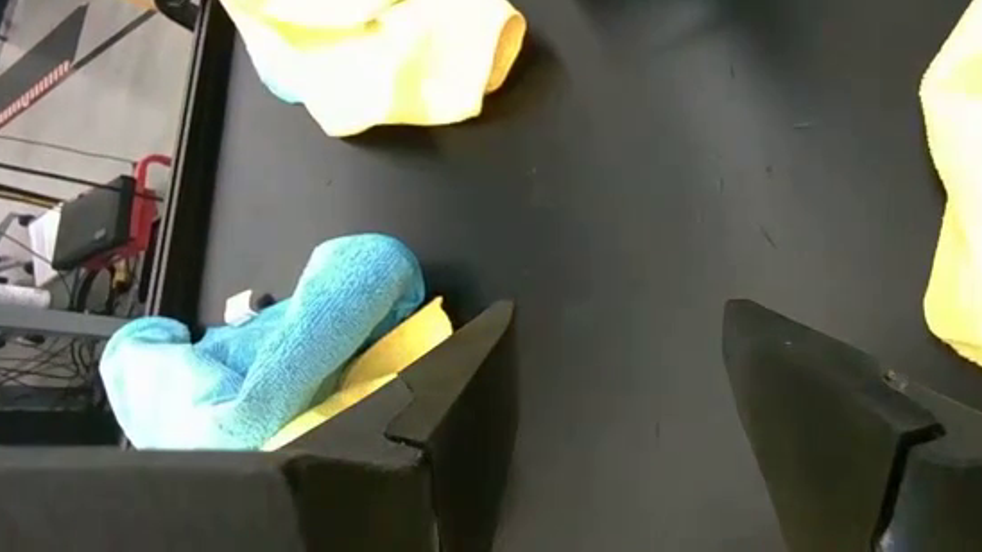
Sideways adjustment for the yellow towel at (x=423, y=330)?

85 mm left

What's the spacing between the jaw tips and the blue towel at (x=203, y=396)?

242 mm

I want to know how far the yellow towel at (x=423, y=330) is from the camera.

298 mm

Aligning with the cloth at (x=382, y=38). Lateral correction? Vertical correction?

120 mm left; 48 mm up

Depth estimate for the cloth at (x=382, y=38), please.

336 mm

